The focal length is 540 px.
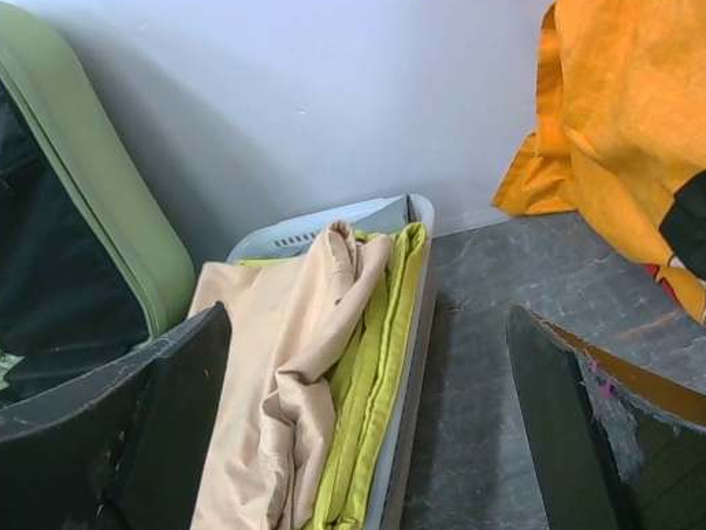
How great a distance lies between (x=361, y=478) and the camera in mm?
349

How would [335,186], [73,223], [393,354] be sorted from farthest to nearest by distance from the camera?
[335,186], [73,223], [393,354]

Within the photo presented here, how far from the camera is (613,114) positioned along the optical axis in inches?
13.51

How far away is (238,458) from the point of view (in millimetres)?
397

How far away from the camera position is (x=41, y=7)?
1.747 ft

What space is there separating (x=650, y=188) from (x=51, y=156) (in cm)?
49.0

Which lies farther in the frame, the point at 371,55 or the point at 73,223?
the point at 73,223

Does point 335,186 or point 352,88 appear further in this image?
point 335,186

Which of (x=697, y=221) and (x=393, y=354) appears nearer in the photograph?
(x=697, y=221)

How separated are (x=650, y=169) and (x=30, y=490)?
35.6 cm

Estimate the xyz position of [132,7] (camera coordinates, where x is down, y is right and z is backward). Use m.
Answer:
(-0.250, -0.214, -0.516)

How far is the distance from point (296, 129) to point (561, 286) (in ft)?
1.064

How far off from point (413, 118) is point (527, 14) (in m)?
0.150

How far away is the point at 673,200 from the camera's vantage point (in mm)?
319

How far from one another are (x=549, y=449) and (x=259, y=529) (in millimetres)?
268

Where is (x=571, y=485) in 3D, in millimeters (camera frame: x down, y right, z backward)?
(43, 43, -104)

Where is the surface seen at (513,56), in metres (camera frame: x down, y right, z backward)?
(-0.189, 0.146, -0.473)

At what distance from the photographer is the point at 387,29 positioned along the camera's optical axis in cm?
47.9

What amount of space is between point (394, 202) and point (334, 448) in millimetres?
251

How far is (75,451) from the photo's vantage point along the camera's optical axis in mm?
75

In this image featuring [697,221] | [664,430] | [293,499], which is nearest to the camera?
[664,430]

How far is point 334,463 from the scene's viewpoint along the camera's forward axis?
0.350 meters

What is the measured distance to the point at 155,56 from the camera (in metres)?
0.552
